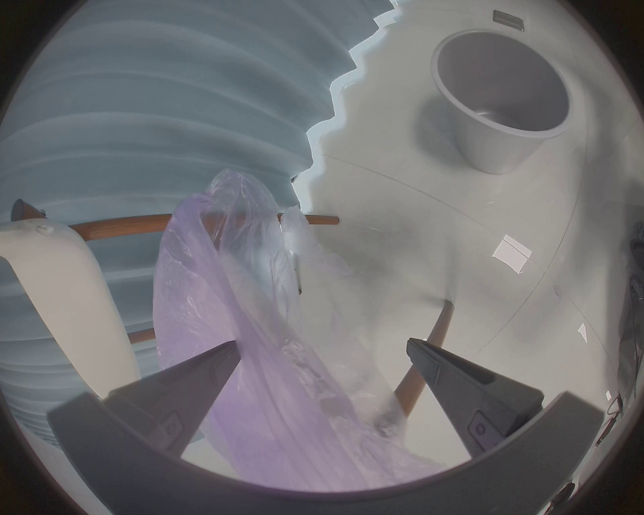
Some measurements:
what is distance of the surface at (465, 327) to the camera
[cm]

34.4

For the surface at (351, 181) and the surface at (446, 287), how much farther from the camera is the first in cm?

16.2

Quick one: depth of the surface at (351, 216) in cm?

55.4

